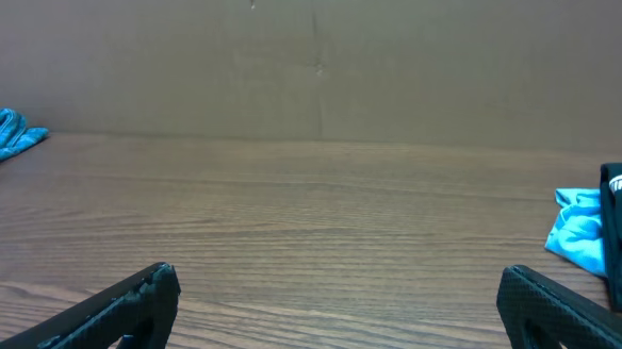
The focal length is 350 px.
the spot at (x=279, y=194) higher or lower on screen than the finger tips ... higher
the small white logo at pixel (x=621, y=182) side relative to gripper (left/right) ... right
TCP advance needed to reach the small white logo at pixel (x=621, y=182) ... 23.5 cm
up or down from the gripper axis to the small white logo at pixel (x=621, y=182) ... down
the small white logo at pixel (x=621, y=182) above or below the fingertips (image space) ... above
